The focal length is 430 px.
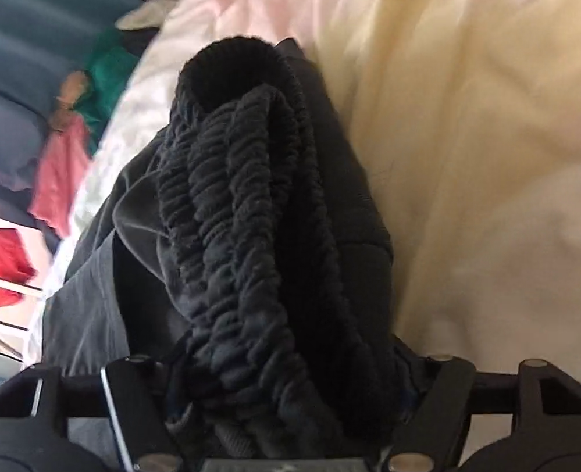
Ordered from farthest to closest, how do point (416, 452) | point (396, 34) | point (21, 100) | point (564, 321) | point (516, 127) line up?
point (21, 100) > point (396, 34) > point (516, 127) > point (564, 321) > point (416, 452)

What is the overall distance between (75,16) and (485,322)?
1.60 m

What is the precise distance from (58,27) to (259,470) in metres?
1.62

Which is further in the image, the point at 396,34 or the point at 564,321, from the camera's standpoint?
the point at 396,34

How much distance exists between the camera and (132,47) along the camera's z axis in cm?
102.7

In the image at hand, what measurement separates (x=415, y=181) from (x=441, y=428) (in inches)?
4.77

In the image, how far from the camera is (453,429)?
0.07m

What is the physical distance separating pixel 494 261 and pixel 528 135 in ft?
0.16

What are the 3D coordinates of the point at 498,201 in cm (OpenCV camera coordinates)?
(7.3, -1.2, 14.0)

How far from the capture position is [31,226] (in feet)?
4.27

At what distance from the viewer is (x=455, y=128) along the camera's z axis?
0.16 metres

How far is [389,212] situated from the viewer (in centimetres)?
17.8

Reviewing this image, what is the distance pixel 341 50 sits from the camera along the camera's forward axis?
236 millimetres

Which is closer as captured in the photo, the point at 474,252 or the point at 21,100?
the point at 474,252

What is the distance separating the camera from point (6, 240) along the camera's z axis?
112.5cm

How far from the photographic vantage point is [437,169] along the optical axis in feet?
0.54

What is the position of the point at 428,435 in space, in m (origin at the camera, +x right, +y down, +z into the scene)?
(0.024, 0.034, 0.066)

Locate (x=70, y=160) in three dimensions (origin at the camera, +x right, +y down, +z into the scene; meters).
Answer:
(-0.703, -0.243, 1.245)

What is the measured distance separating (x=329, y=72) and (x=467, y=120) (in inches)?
4.16

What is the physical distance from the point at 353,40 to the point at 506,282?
16.5 cm

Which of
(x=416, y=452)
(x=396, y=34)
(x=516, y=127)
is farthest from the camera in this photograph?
(x=396, y=34)

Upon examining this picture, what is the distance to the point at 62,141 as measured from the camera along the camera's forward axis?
4.192ft

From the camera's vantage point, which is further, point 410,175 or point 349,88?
point 349,88
